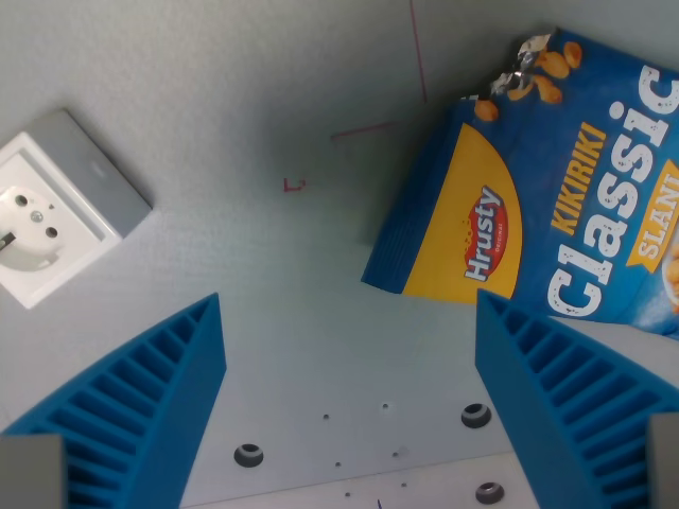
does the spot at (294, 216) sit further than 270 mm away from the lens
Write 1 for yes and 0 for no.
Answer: 1
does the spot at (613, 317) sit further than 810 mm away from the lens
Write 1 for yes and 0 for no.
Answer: 0
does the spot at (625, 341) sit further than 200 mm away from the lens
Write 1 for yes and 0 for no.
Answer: 1
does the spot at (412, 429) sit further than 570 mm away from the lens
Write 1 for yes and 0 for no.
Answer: 0
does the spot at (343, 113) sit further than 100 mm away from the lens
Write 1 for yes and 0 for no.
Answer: 1
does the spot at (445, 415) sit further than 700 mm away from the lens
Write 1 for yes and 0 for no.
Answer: 0
